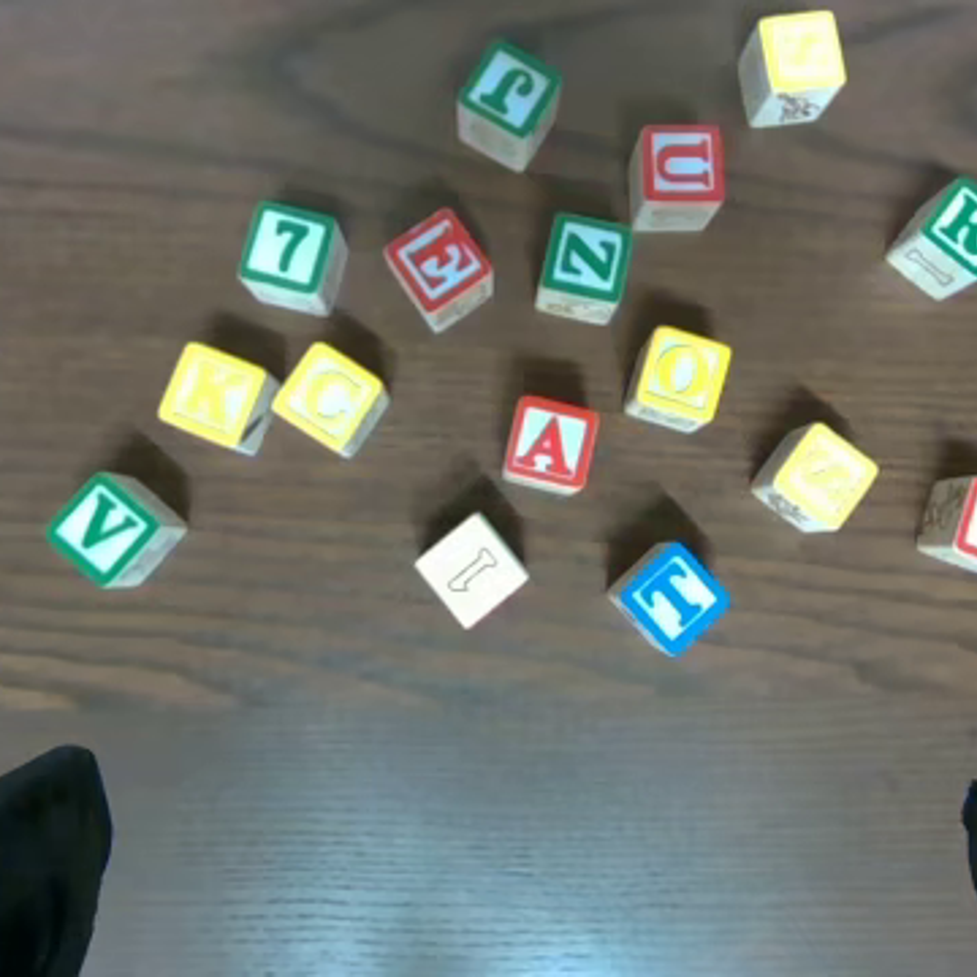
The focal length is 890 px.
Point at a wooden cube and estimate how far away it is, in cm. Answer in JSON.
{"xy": [791, 55], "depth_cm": 33.3}
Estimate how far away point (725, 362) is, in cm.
32.2
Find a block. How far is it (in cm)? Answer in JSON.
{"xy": [118, 530], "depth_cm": 30.5}
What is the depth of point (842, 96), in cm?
36.4
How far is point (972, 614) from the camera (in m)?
0.352
